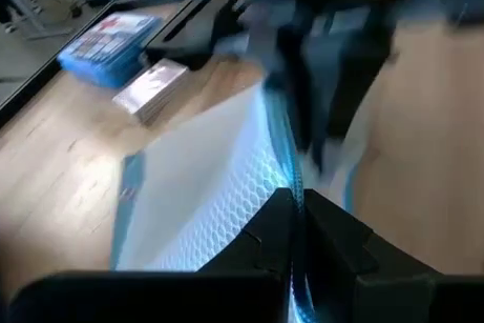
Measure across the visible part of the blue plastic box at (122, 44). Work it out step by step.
Actual size ≈ 16.9 cm
Opposite edges: (77, 78), (159, 18)
Size in the image = √((159 − 77)² + (78 − 18)²) = 102 px
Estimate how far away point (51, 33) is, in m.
3.419
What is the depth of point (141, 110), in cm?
42.1
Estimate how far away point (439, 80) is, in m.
0.323
